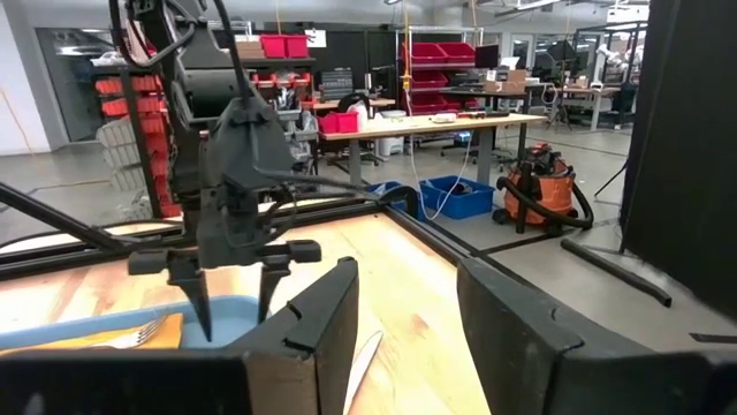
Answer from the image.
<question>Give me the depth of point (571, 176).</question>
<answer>259 centimeters</answer>
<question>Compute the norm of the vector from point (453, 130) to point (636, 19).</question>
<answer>481 centimeters</answer>
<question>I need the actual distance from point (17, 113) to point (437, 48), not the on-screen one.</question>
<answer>530 centimeters</answer>
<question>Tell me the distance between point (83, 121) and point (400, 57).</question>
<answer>439 centimeters</answer>
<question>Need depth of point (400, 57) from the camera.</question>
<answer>452 centimeters</answer>
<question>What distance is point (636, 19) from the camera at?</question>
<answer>528 centimeters</answer>
